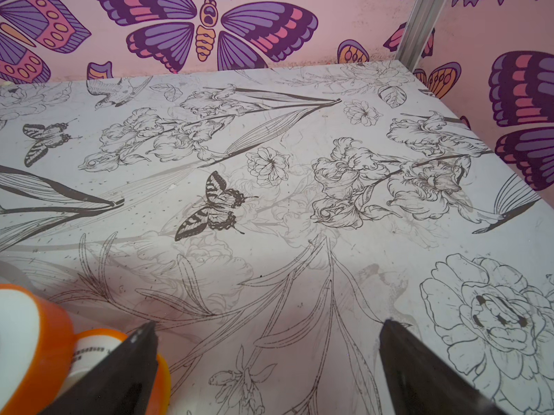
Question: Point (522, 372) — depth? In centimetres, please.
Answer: 17.3 cm

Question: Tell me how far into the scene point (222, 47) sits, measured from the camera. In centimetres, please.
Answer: 43.2 cm

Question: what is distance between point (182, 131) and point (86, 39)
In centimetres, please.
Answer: 26.4 cm

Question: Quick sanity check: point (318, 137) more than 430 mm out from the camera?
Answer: no

